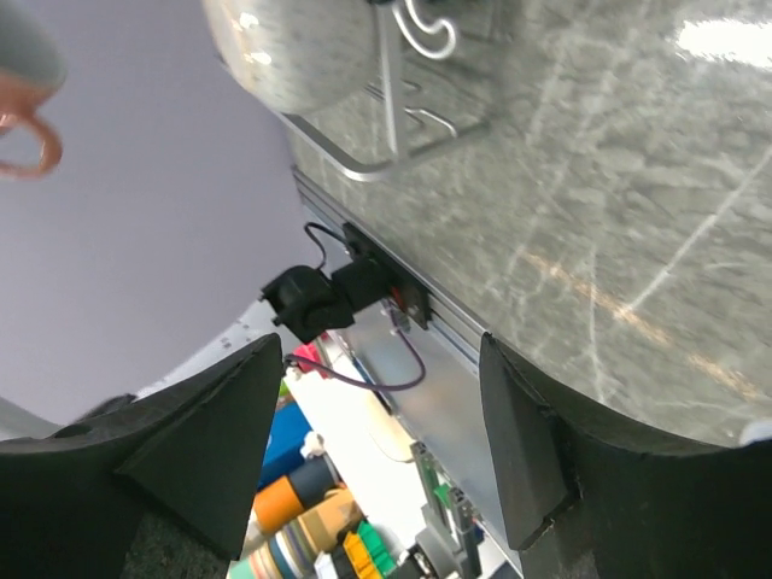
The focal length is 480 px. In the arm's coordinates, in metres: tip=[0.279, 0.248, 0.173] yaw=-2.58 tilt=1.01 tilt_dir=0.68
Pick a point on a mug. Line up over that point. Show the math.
Mug: pixel (30, 60)
Going straight down, the gripper lands at: (709, 163)
Offset right in the picture ≈ -0.242 m
Offset up in the picture ≈ -0.002 m
Picture right, in the arm's axes = (cos(yaw), sin(yaw)) = (cos(-2.58), sin(-2.58)) = (-0.846, -0.533)
Picture up, in the arm's axes = (-sin(yaw), cos(yaw)) = (0.533, -0.846)
Move = offset right × picture right + offset up × picture up = -0.242 × (-0.846, -0.533) + (-0.002) × (0.533, -0.846) = (0.204, 0.131) m
Goal = tip + move = (0.279, 0.248) + (0.204, 0.131) = (0.483, 0.379) m
Distance to move = √(0.204² + 0.131²) = 0.242 m
Lined up before moving (within 0.02 m)? 0.242 ≥ 0.02, so no
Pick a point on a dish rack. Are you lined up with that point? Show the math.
Dish rack: pixel (408, 156)
Going straight down, the gripper lands at: (709, 163)
Offset right in the picture ≈ -0.127 m
Offset up in the picture ≈ -0.059 m
Picture right, in the arm's axes = (cos(yaw), sin(yaw)) = (cos(-2.58), sin(-2.58)) = (-0.846, -0.533)
Picture up, in the arm's axes = (-sin(yaw), cos(yaw)) = (0.533, -0.846)
Move = offset right × picture right + offset up × picture up = -0.127 × (-0.846, -0.533) + (-0.059) × (0.533, -0.846) = (0.076, 0.118) m
Goal = tip + move = (0.279, 0.248) + (0.076, 0.118) = (0.355, 0.366) m
Distance to move = √(0.076² + 0.118²) = 0.140 m
Lined up (within 0.02 m)? 0.140 ≥ 0.02, so no
